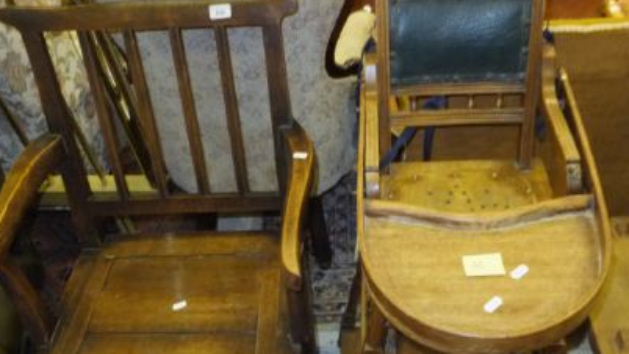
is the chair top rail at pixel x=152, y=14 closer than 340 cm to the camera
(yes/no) Yes.
